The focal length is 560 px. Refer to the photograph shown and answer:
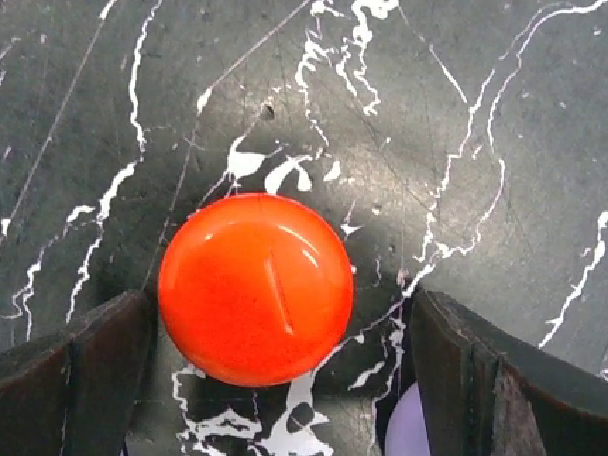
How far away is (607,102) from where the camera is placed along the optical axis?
15.4 centimetres

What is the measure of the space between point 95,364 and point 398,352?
86 millimetres

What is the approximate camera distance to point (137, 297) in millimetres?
138

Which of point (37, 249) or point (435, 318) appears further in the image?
point (37, 249)

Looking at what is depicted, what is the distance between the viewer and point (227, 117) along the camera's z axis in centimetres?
14.9

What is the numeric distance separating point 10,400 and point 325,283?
0.240ft

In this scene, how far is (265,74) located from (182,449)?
108mm

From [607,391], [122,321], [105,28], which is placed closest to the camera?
[607,391]

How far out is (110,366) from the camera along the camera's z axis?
0.369ft

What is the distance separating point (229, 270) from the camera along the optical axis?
130 mm

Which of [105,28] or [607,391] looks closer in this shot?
[607,391]

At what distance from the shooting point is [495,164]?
0.154 meters

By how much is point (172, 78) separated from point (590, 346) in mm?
141

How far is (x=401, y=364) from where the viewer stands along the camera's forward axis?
159 millimetres

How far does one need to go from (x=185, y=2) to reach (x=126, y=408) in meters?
0.102

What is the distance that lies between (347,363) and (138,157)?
0.081 meters

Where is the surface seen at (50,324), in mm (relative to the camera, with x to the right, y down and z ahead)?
(-70, 26, 152)

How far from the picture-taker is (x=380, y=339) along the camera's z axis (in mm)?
157

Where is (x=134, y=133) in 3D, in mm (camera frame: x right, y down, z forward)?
(-45, -25, 148)

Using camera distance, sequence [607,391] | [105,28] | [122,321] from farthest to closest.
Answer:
1. [105,28]
2. [122,321]
3. [607,391]

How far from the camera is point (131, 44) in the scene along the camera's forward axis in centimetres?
14.5

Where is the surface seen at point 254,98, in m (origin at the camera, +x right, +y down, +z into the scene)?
(-0.013, -0.034, 0.149)

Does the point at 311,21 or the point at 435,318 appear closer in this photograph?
the point at 435,318
